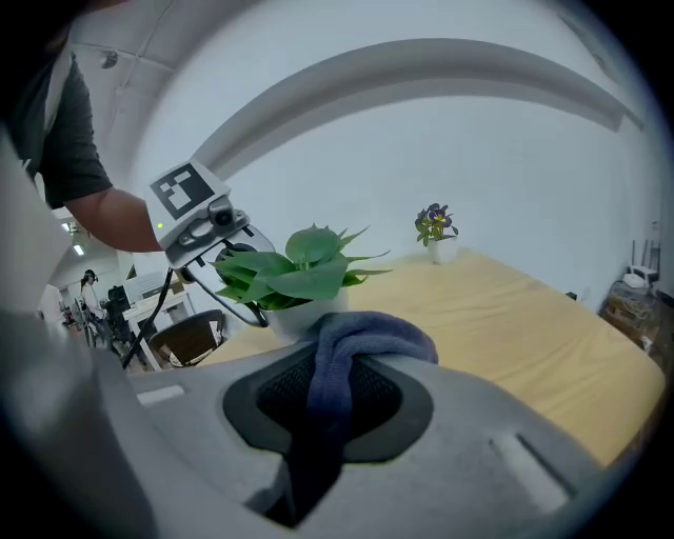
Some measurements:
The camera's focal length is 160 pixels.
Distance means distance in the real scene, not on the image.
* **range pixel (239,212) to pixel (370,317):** 18 cm
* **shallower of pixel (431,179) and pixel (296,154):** Pixel (431,179)
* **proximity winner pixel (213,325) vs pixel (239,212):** Pixel (239,212)
